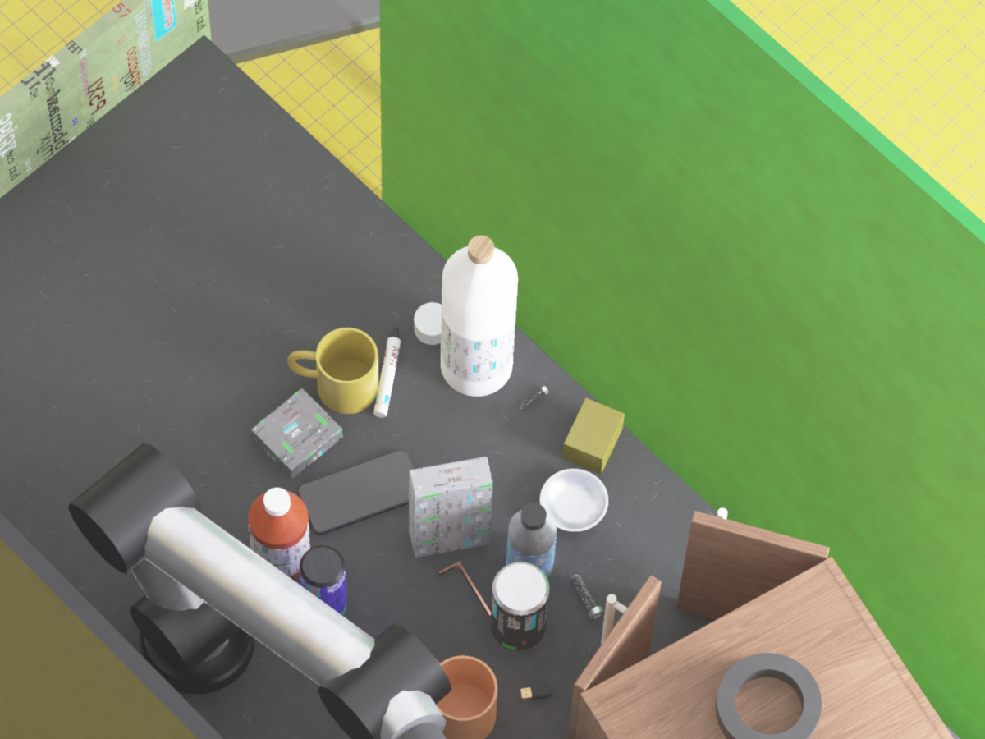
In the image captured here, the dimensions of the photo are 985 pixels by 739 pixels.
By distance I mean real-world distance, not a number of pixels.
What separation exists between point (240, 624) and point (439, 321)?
1.864ft

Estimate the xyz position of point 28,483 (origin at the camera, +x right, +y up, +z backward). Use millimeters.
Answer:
(-559, -137, -4548)

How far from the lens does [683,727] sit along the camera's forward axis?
13.609 feet

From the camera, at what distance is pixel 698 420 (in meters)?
5.339

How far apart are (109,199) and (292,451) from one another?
1.405 feet

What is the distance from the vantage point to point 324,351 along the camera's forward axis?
4.571m

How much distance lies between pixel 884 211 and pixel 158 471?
35.91 inches

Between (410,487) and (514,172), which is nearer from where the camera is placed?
(410,487)

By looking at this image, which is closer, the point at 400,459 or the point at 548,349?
the point at 400,459

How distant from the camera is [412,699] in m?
4.174

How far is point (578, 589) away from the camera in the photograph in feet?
14.741

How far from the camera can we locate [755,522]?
5.433 meters

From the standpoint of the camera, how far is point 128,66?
472.6cm

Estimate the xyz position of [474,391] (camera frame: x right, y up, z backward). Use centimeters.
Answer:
(-2.2, -2.6, -459.8)

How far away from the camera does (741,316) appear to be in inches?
195.83

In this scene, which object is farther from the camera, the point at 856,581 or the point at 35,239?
the point at 856,581

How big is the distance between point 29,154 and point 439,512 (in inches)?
28.70

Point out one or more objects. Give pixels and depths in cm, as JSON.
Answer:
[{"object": "mug", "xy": [469, 699], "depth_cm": 443.7}, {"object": "block", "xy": [593, 436], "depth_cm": 454.2}]
